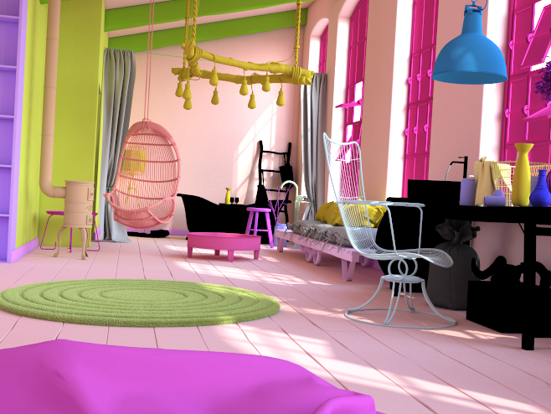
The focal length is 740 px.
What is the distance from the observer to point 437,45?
7.32 metres

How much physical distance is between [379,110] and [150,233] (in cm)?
481

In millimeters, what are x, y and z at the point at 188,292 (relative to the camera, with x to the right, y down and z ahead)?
(-622, 619, 5390)

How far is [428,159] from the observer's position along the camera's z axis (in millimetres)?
7955

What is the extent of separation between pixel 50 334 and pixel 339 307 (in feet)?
7.23

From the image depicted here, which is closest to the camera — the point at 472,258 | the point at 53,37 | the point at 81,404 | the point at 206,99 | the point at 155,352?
the point at 81,404

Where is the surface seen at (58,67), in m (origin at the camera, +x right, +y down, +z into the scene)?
(-2.69, -1.73, 9.38)

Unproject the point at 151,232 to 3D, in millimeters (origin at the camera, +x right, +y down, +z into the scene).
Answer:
(-1984, 409, 12010)

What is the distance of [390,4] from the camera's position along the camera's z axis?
28.8 feet

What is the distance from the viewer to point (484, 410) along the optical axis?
9.44ft

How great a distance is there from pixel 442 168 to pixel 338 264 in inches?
94.1

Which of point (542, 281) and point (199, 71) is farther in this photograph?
point (199, 71)

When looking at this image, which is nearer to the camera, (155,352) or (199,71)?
(155,352)

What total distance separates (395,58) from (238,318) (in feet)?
16.2

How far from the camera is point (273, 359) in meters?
1.64

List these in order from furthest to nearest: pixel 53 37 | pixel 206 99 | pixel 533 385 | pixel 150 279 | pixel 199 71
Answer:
1. pixel 206 99
2. pixel 199 71
3. pixel 53 37
4. pixel 150 279
5. pixel 533 385

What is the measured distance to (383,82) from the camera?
8891 mm

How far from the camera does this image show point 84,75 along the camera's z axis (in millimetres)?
9447

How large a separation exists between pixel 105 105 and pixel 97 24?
1610 millimetres

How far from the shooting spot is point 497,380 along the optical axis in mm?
3371

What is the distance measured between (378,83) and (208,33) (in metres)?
4.69

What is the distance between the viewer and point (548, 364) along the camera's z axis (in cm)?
378

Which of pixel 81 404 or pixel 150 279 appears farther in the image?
pixel 150 279
